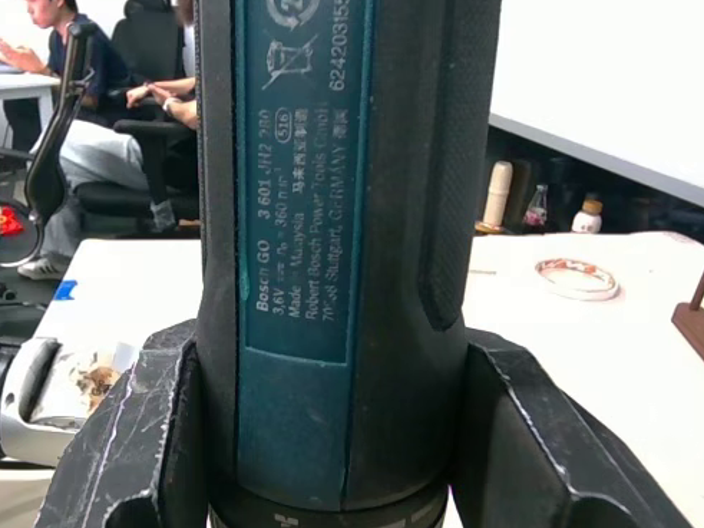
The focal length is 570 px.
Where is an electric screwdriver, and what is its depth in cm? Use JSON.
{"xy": [349, 68], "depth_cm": 5.8}
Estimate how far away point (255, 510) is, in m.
0.076
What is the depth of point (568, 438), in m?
0.062
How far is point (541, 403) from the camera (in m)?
0.066
